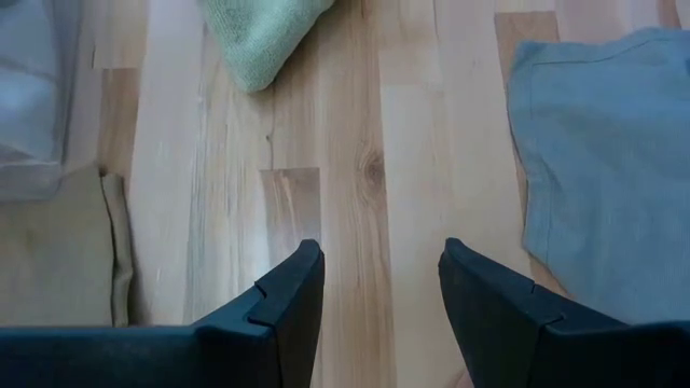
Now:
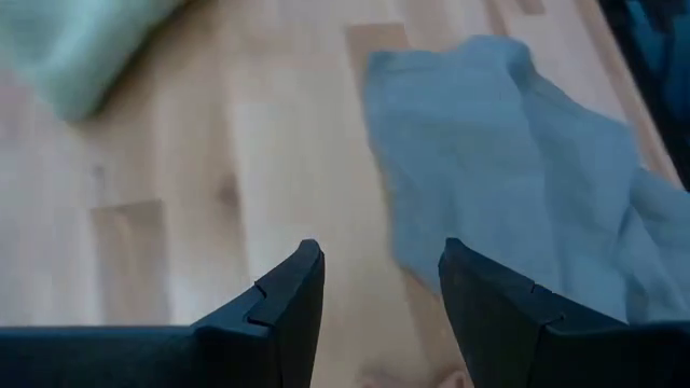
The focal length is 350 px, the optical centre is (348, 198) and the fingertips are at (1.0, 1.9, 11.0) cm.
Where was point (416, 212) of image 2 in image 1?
[554, 204]
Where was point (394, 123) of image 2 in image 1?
[540, 115]
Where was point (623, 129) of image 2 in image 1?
out of view
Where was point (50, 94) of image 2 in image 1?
[240, 71]
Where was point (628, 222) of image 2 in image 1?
out of view
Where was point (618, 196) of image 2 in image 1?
out of view
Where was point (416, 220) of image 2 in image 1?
[553, 212]
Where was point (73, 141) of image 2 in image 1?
[253, 111]
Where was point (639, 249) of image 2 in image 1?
out of view
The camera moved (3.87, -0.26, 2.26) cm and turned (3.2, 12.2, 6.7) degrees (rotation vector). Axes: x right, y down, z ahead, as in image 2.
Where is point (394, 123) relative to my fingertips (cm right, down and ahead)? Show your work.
Match in image 1: (540, 115)
Lens distortion: small
With the camera's turn undone = (540, 115) rotated by (-3.2, -12.2, -6.7) degrees = (442, 126)
Shift in x = 442 − 394 = 48 px
Pixels from centre = 442 − 348 = 94 px
Depth = (focal length × move right − pixels from centre × move ahead) / shift = (350 × 3.87 − 94 × 2.26) / 48 = (1354.5 − 212.44) / 48 = 1142.06 / 48 = 23.8 cm
Right of the camera = (x − centre x) × depth / focal length = (394 − 348) × 23.8 / 350 = 3.1 cm
Down from the camera = (y − centre y) × depth / focal length = (123 − 198) × 23.8 / 350 = -5.1 cm
Offset = (right, down, depth) − fingertips = (3.1, -5.1, 23.8) − (1.0, 1.9, 11.0) = (2.1, -7.0, 12.8) cm
Between the fingers? no
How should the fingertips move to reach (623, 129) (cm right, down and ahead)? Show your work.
Match in image 1: out of view, so can't triangulate
Estimated depth ≈ 25.3 cm
Right of the camera ≈ 20.2 cm
Down from the camera ≈ -5.0 cm
Offset = (right, down, depth) − fingertips = (20.2, -5.0, 25.3) − (1.0, 1.9, 11.0) = (19.2, -6.9, 14.3) cm
Between the fingers? no
